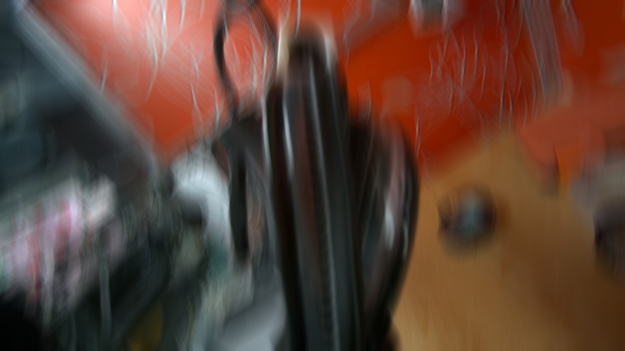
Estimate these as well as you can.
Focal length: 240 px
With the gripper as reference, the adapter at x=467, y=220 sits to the right.
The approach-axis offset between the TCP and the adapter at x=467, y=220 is 30.3cm.
